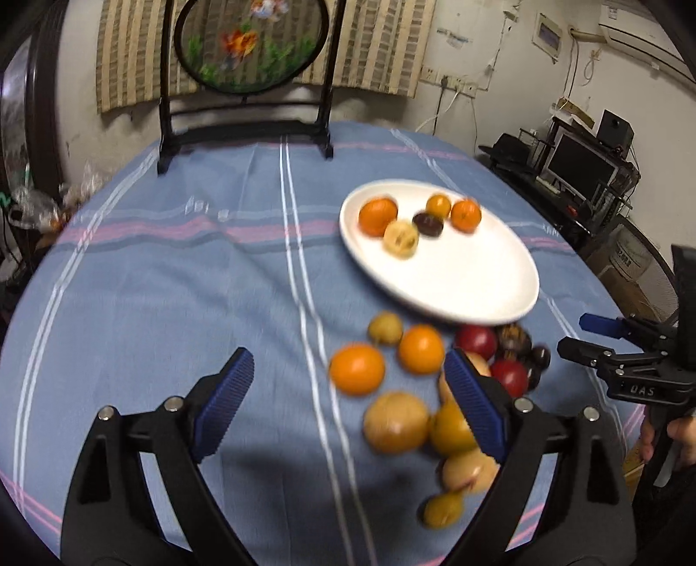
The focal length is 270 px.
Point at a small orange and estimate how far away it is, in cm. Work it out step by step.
Location: (375, 215)
Endpoints: (363, 205), (388, 224)
Span in the image = √((388 - 363)² + (224 - 205)²) = 31 px
Actual span ≈ 3.5 cm
Depth = focal length · actual span / span in the image = 270 · 3.5 / 31 = 30.5 cm
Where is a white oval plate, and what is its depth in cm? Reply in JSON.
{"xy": [482, 277], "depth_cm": 29.2}
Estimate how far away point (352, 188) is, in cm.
40.4
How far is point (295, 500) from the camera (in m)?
0.12
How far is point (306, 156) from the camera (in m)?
0.49
